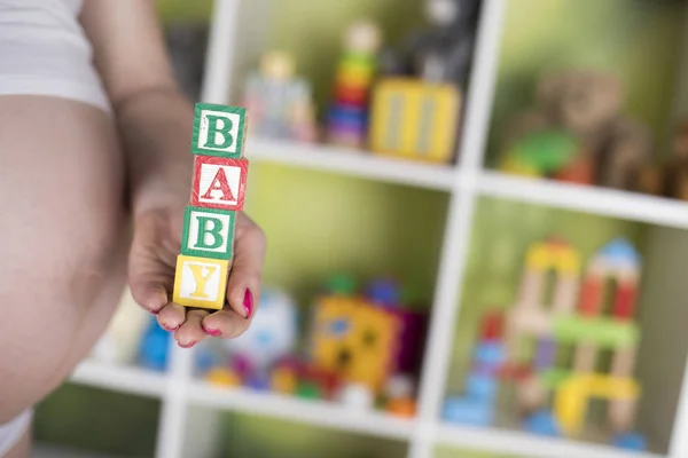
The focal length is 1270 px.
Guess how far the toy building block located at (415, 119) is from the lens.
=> approximately 1.56m
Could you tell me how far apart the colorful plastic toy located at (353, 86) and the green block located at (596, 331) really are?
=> approximately 0.43m
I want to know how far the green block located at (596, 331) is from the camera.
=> approximately 1.59m
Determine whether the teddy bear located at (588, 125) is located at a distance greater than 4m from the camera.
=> no
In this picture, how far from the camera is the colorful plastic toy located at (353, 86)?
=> approximately 1.59m
